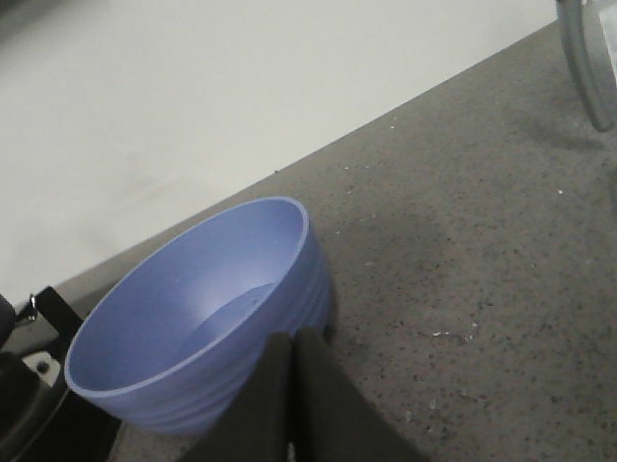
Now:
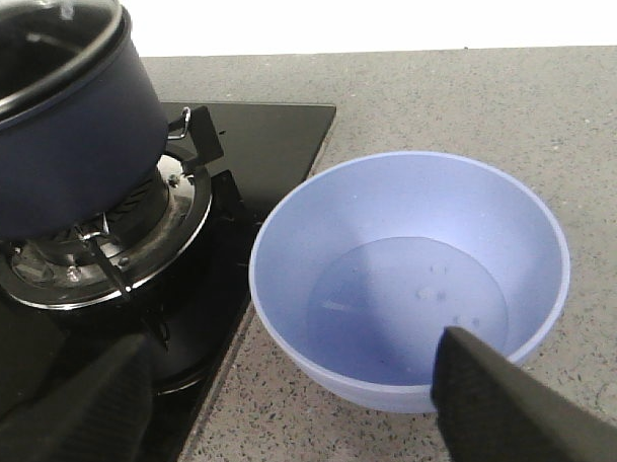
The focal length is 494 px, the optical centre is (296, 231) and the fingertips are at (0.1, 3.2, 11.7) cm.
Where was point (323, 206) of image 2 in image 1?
[150, 299]
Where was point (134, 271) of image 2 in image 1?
[3, 456]
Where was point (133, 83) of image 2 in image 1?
out of view
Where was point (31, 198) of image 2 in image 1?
out of view
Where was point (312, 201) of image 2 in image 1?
[135, 297]
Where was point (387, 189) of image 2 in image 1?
[202, 263]
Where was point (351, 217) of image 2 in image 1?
[183, 301]
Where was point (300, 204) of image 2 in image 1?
[122, 303]
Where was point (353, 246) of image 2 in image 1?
[198, 324]
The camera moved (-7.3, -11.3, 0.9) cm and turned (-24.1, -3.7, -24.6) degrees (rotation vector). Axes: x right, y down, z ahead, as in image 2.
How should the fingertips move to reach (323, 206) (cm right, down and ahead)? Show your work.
Match in image 1: (150, 299)
Lens distortion: small
With the camera's turn undone = (150, 299) rotated by (24.1, 3.7, 24.6) degrees = (207, 30)
Disparity in y = 30 - 206 = -176 px
Pixels from centre = 30 - 231 = -201 px
Depth = (focal length × move down - pixels from centre × move ahead) / disparity = (494 × (-11.3) - (-201) × 0.9) / (-176) = (-5582.2 - (-180.9)) / (-176) = -5401.3 / (-176) = 30.7 cm
Right of the camera = (x - centre x) × depth / focal length = (323 - 296) × 30.7 / 494 = 1.7 cm
Down from the camera = (y - centre y) × depth / focal length = (206 - 231) × 30.7 / 494 = -1.6 cm
Offset = (right, down, depth) - fingertips = (1.7, -1.6, 30.7) - (0.1, 3.2, 11.7) = (1.6, -4.8, 19.0) cm
Between the fingers? no
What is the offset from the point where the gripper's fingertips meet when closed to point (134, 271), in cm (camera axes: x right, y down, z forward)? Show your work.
Match in image 1: (3, 456)
Lens distortion: small
With the camera's turn undone = (3, 456) rotated by (24.1, 3.7, 24.6) degrees = (37, 115)
Disparity in y = 115 - 271 = -156 px
Pixels from centre = 115 - 231 = -116 px
Depth = (focal length × move down - pixels from centre × move ahead) / disparity = (494 × (-11.3) - (-116) × 0.9) / (-156) = (-5582.2 - (-104.4)) / (-156) = -5477.8 / (-156) = 35.1 cm
Right of the camera = (x - centre x) × depth / focal length = (134 - 296) × 35.1 / 494 = -11.5 cm
Down from the camera = (y - centre y) × depth / focal length = (271 - 231) × 35.1 / 494 = 2.8 cm
Offset = (right, down, depth) - fingertips = (-11.5, 2.8, 35.1) - (0.1, 3.2, 11.7) = (-11.6, -0.4, 23.4) cm
Between the fingers? no
